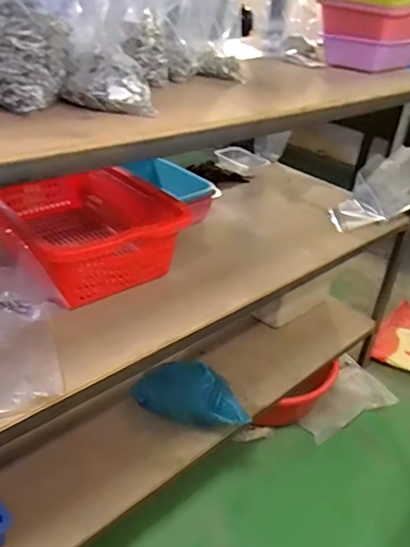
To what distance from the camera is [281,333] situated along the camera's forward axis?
1.528 meters

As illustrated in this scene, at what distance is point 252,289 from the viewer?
1.017m

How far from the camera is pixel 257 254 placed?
116.1cm

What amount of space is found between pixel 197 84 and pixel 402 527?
3.904ft

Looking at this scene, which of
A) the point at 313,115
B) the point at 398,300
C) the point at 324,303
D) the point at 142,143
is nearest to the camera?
the point at 142,143

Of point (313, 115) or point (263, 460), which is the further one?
point (263, 460)

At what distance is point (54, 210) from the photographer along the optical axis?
4.032ft

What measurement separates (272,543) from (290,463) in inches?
9.32

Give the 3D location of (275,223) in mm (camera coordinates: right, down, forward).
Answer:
(186, -130, 1299)

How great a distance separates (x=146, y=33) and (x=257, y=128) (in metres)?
0.244

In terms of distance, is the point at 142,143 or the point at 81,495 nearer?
the point at 142,143

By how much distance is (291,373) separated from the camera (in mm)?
1385

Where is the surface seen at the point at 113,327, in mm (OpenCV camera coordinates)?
(-161, 95, 867)

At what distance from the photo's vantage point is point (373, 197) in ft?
4.250

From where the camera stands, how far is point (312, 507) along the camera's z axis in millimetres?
1263

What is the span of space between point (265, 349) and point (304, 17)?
2.921 feet

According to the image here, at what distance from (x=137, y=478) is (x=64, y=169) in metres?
0.729

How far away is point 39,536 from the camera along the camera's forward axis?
0.923m

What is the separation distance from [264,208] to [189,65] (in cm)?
53.2

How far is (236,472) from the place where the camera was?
4.321 feet

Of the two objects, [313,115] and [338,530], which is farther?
[338,530]

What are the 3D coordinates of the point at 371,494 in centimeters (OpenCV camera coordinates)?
(45.3, 60.2, 133.5)

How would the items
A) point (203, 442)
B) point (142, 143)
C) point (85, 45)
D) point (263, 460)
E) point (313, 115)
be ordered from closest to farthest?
point (142, 143)
point (85, 45)
point (313, 115)
point (203, 442)
point (263, 460)
